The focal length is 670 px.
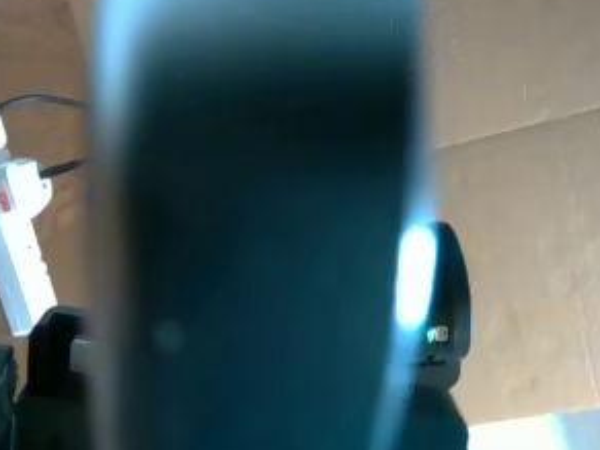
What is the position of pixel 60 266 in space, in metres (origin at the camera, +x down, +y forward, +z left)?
(0.045, 0.697, 0.258)

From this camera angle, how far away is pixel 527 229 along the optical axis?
96.0 cm

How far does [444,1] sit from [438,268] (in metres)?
0.71

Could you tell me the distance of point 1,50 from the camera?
0.67 m

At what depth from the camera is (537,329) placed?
98.6cm

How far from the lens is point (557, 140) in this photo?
92.9 centimetres

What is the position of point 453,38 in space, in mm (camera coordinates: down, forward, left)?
(-250, 904, -200)

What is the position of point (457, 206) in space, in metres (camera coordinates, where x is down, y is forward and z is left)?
(-0.028, 0.960, -0.212)

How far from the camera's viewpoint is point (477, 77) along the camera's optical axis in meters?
0.92

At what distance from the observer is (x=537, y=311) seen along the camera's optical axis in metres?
0.98

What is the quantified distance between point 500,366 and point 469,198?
24.5cm

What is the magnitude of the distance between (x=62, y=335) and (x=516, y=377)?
2.962ft

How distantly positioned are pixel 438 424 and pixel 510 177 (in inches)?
32.23

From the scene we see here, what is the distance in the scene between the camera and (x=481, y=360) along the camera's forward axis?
1.01 m

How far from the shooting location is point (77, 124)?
2.775 ft

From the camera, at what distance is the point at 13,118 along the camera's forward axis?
66.0 centimetres
